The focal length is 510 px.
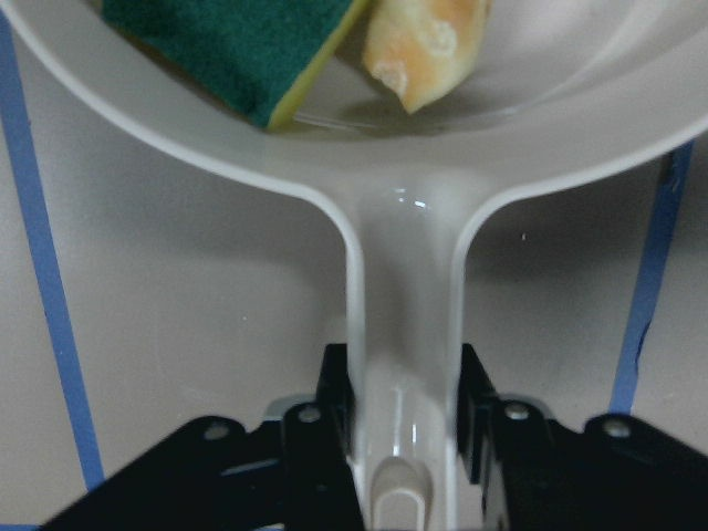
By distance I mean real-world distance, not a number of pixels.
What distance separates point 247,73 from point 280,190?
2.05 inches

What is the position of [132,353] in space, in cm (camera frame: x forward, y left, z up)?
(21.6, 9.6, -3.8)

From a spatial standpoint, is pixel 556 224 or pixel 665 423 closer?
pixel 556 224

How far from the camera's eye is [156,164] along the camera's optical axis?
19.5cm

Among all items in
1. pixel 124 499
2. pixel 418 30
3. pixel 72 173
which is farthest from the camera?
pixel 72 173

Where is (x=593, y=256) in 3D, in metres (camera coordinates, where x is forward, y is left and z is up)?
(0.204, -0.094, 0.003)

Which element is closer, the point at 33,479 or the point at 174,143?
the point at 174,143

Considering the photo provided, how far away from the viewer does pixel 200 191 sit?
19.8cm

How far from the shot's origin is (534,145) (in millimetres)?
147

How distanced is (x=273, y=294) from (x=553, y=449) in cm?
13.8

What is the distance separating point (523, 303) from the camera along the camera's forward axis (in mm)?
209

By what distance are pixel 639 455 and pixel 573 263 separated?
0.125 metres

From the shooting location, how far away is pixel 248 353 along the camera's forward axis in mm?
216

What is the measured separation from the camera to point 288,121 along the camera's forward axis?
172 mm

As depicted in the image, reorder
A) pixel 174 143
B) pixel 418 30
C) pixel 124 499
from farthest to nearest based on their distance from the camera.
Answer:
pixel 418 30, pixel 174 143, pixel 124 499

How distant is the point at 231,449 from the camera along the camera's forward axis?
0.095 meters

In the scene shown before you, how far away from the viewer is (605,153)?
12.5cm

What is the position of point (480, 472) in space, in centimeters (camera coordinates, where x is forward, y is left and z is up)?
(11.4, -2.7, -4.7)

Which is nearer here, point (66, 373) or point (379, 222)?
point (379, 222)

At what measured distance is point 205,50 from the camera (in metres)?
0.156

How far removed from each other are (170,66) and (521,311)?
0.518ft

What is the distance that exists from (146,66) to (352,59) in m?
0.064
